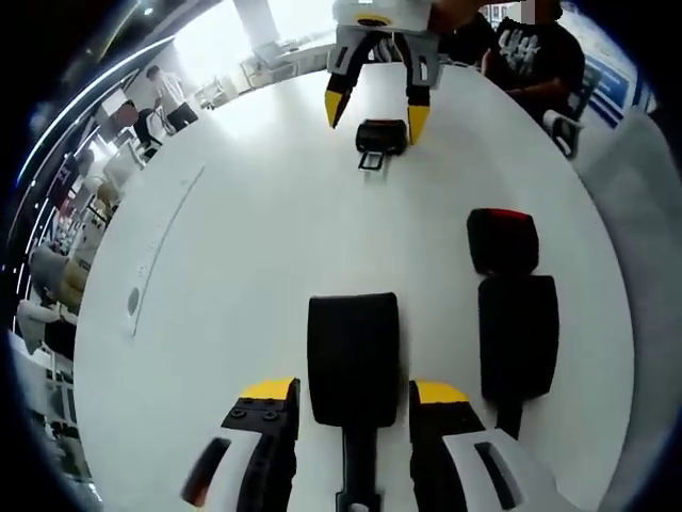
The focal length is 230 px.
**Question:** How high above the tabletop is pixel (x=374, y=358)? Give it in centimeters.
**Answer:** Around 4 cm.

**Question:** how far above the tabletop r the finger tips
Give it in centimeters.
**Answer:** Around 2 cm.

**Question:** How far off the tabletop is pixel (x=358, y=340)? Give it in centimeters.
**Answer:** Around 4 cm.

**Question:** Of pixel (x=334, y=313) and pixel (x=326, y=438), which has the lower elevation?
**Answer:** Pixel (x=326, y=438).

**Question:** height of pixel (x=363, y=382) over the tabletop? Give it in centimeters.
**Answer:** Around 4 cm.

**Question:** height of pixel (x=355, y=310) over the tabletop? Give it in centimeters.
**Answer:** Around 4 cm.

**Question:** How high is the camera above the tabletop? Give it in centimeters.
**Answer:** Around 15 cm.

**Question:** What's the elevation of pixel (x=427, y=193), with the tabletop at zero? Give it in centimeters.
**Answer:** Around 0 cm.

